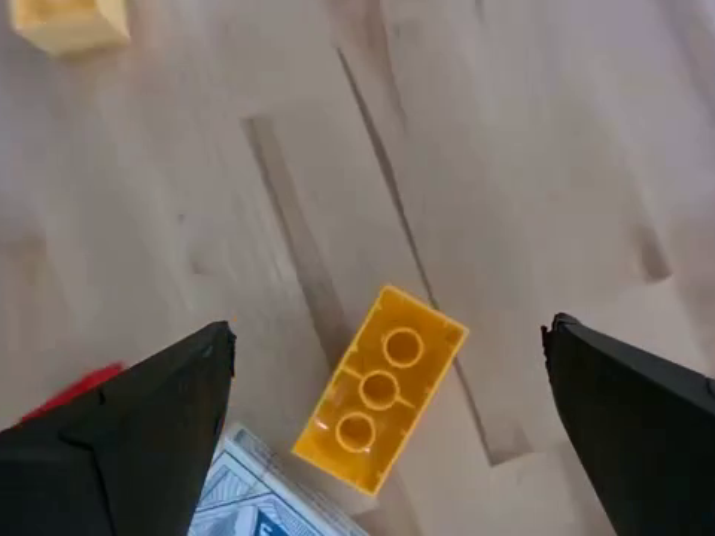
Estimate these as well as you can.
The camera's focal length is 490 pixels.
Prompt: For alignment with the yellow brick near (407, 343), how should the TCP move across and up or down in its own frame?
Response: 7 mm right and 25 mm down

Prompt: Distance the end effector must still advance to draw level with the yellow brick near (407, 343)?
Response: 45 mm

